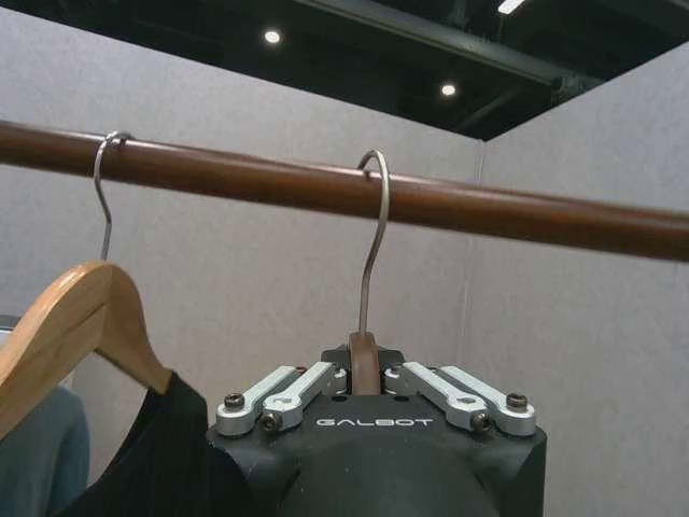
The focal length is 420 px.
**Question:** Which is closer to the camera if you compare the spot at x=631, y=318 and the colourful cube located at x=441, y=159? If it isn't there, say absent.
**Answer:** absent

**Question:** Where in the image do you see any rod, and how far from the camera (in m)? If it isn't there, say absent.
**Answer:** x=518, y=210, 0.20 m

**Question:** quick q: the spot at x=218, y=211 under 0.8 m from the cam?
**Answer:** no

